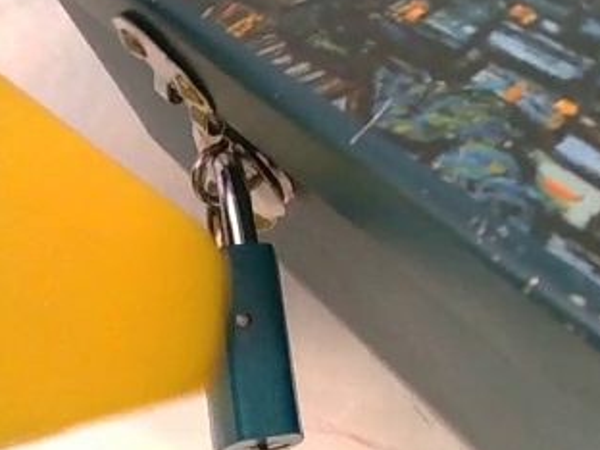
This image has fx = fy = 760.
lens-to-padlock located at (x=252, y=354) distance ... 8.9 centimeters
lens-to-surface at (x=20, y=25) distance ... 30.0 centimeters
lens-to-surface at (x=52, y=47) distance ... 28.1 centimeters
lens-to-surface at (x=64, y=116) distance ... 25.9 centimeters
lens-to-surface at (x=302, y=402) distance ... 16.5 centimeters
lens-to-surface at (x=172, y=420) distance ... 18.0 centimeters
